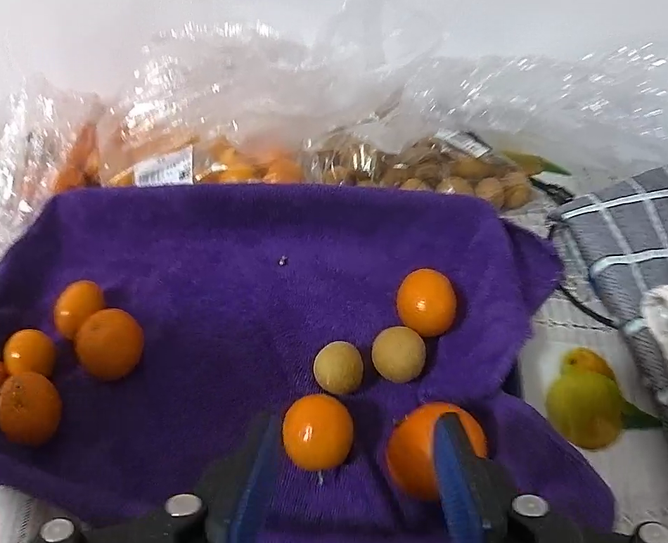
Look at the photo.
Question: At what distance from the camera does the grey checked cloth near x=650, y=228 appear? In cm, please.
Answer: Maybe 22.7 cm.

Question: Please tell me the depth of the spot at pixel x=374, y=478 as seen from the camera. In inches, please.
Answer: I'd say 6.9 in.

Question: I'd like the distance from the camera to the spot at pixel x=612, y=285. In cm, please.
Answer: The spot at pixel x=612, y=285 sits about 21.0 cm away.

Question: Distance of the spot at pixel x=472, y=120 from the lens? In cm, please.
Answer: The spot at pixel x=472, y=120 sits about 23.3 cm away.

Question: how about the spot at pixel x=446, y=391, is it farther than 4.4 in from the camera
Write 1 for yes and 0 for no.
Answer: 1

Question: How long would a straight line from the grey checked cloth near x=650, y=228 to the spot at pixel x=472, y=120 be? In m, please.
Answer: The distance is about 0.137 m.

